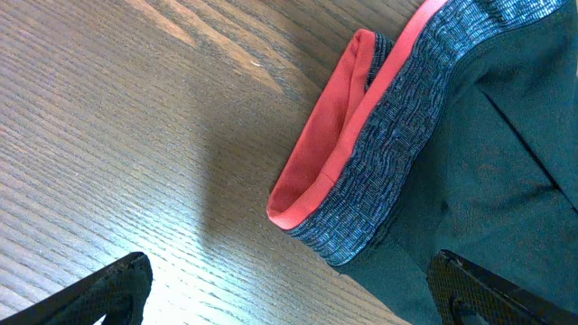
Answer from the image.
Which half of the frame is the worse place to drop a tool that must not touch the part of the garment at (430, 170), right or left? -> right
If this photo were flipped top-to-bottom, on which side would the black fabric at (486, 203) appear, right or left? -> right
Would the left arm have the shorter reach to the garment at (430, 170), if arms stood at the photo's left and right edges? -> no
